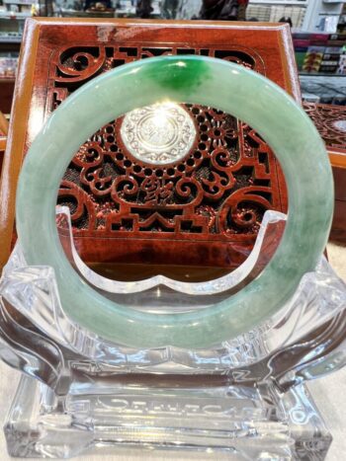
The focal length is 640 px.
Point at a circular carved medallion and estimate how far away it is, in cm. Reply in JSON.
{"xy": [158, 133], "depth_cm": 21.0}
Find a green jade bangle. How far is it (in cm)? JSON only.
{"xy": [204, 92], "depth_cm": 14.6}
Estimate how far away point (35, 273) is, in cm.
15.4
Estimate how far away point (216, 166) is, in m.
0.21
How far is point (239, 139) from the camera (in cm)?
21.3
